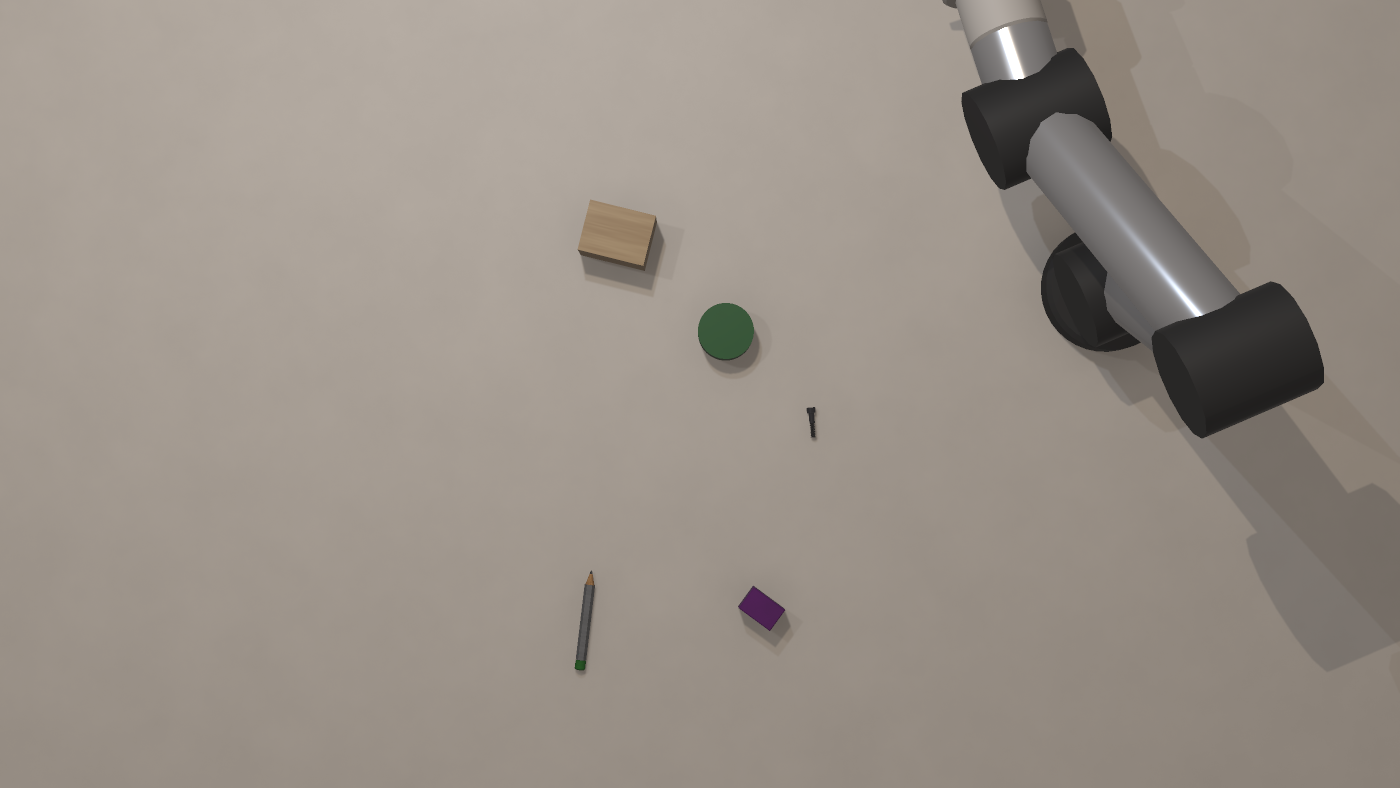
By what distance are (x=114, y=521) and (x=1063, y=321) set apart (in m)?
0.844

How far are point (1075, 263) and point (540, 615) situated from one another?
54.9 cm

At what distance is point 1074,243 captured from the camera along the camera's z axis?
168.7 centimetres

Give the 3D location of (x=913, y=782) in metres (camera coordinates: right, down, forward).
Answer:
(0.186, 0.338, 1.704)

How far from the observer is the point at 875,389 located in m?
1.717

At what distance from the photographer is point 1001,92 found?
60.33 inches

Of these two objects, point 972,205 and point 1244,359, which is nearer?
point 1244,359

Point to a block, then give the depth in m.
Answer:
(617, 235), 1.678 m

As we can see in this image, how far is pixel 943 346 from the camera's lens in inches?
67.66

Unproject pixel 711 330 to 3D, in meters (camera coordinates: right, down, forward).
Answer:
(0.010, -0.055, 1.693)

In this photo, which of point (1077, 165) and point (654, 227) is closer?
point (1077, 165)

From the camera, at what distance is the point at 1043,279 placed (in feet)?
5.594

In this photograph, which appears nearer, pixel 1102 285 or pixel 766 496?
pixel 1102 285

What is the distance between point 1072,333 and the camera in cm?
168.6

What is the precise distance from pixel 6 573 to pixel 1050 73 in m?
0.987

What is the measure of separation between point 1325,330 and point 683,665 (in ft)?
2.083

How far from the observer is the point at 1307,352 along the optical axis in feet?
4.512

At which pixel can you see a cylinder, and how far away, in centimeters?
(725, 331), 169.2 centimeters

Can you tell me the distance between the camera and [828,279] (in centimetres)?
172.1
